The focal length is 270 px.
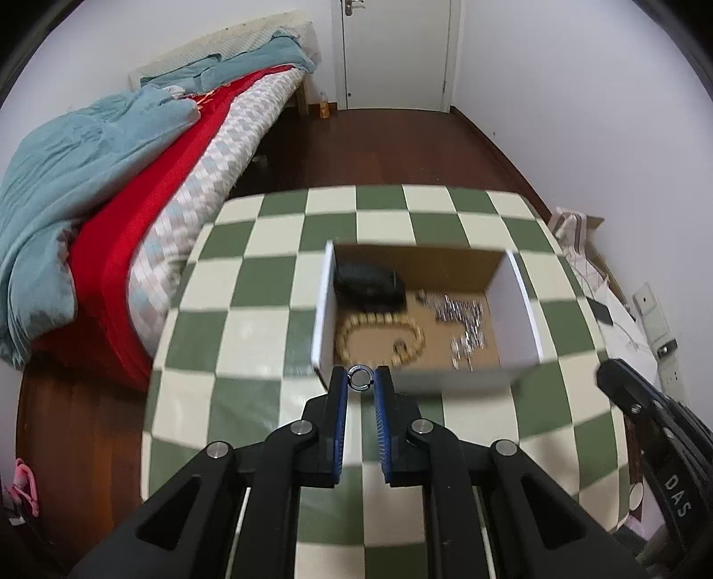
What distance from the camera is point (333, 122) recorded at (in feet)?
5.414

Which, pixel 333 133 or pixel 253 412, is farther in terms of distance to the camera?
pixel 333 133

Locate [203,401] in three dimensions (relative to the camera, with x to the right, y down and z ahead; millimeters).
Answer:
(-158, 101, 233)

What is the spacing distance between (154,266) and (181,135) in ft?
1.656

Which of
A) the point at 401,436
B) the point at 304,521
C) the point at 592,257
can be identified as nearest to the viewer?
the point at 401,436

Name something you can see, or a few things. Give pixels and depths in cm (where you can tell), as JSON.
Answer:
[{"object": "small dark metal ring", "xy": [360, 377]}, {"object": "wooden bead bracelet", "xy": [379, 334]}, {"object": "open white cardboard box", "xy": [519, 290], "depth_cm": 21.7}, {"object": "black pouch", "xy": [370, 283], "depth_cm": 24.7}, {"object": "silver chain", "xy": [466, 321]}]

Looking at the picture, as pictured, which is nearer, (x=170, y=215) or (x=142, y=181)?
(x=170, y=215)

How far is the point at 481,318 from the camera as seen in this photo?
278 mm

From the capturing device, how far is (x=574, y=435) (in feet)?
0.649

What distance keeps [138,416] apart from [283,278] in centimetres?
76.4

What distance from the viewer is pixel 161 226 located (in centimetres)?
35.4

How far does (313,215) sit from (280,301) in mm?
149

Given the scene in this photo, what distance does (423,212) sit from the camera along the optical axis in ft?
1.233

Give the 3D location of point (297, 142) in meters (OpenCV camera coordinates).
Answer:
(-0.380, -0.994, 1.467)

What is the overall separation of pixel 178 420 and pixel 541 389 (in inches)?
14.97

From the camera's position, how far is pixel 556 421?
210 millimetres

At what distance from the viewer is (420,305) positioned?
0.288 meters

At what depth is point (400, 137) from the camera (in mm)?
1477
